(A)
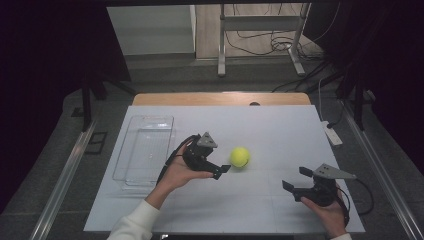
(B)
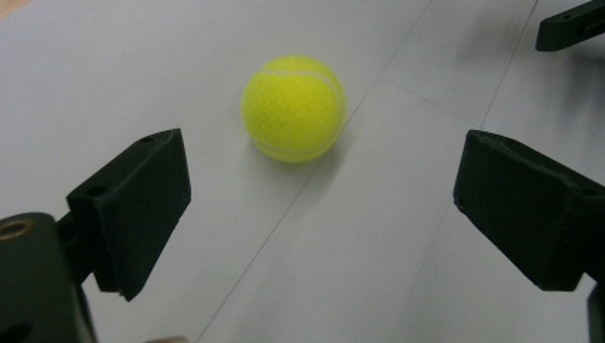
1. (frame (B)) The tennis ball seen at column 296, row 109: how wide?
6.3 cm
